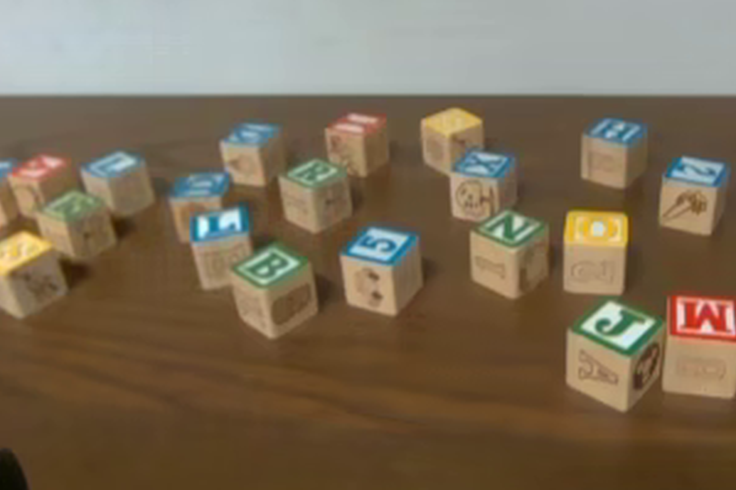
Question: Suppose the image is mirrored across its vertical midline. Is the yellow-faced cube at <599, 227> then right or left of centre?
Answer: left

Question: To set a sponge in the same half of the image as the small wooden cube at <614, 338>, should the robot put it in the left or right half?
Answer: right

Question: With y pointing up, when moving the mouse from the yellow-faced cube at <599, 227> to the small wooden cube at <614, 338>, is the vertical offset positive or negative?
Answer: negative

